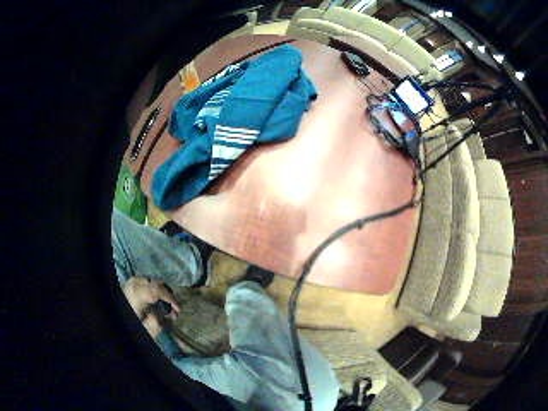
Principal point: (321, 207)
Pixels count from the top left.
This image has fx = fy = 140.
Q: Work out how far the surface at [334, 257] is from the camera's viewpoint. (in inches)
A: 9.6
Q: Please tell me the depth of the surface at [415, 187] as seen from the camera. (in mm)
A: 291
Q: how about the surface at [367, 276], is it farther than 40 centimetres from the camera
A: Nope
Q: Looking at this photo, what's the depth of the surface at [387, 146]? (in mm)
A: 278
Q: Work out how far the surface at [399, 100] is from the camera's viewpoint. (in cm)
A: 31.5
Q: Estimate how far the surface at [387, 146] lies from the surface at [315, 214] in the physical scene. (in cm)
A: 22.5
